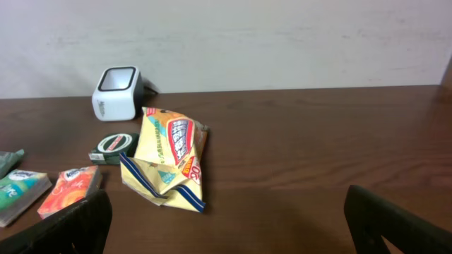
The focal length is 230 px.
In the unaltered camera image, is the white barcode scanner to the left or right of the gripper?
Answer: Left.
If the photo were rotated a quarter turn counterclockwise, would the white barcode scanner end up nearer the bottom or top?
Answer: Bottom.
